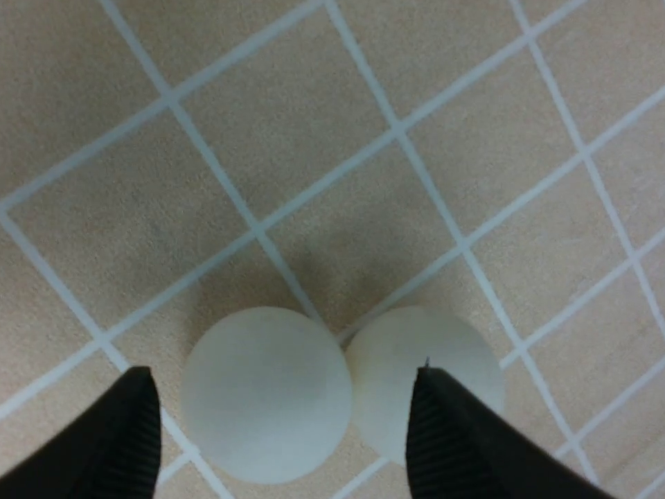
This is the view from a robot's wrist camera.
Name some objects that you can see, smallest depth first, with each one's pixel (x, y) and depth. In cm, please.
1. white ball: [266, 394], 13.1 cm
2. white ball: [384, 359], 14.5 cm

